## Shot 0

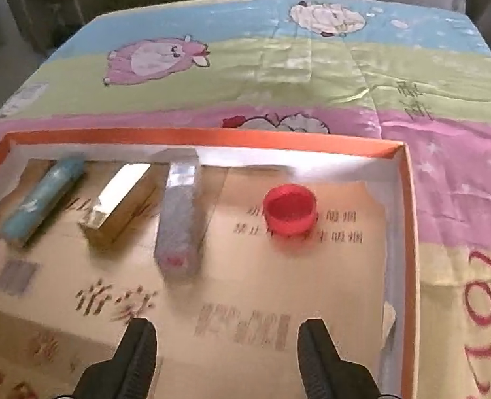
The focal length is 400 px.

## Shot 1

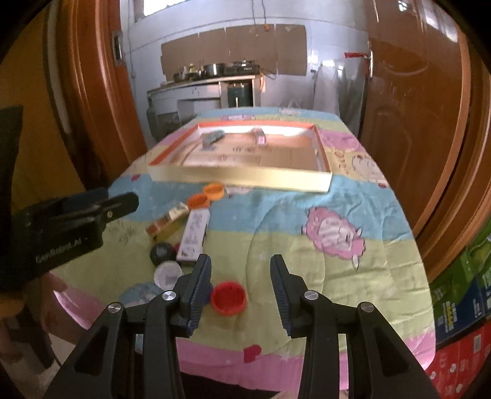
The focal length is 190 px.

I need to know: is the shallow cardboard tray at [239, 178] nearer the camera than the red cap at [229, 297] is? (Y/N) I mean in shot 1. N
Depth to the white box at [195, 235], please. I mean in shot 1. 0.204 m
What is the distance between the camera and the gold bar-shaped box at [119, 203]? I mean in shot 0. 0.233 m
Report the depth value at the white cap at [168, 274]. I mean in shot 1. 0.176 m
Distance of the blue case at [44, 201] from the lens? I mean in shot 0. 0.251 m
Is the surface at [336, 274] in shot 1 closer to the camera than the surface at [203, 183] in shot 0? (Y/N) Y
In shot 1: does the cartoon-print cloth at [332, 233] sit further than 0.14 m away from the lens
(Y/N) Y
